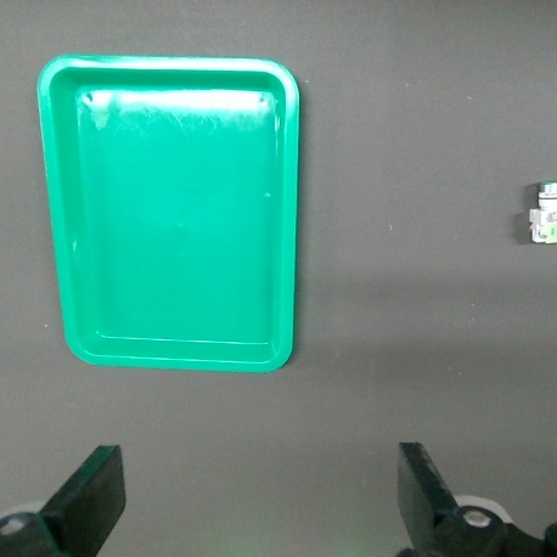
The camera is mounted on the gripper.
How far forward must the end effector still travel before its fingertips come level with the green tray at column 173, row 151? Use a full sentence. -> In the pointing direction, the distance still to close between the jaws and the green tray at column 173, row 151 is 35.8 cm.
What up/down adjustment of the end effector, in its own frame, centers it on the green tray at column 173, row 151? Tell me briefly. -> Move 18.8 cm up.
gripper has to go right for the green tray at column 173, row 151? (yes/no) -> no
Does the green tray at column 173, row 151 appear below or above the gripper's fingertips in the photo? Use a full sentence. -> In the photo, the green tray at column 173, row 151 is above the gripper's fingertips.
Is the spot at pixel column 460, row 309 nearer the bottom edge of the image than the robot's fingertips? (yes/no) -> No.
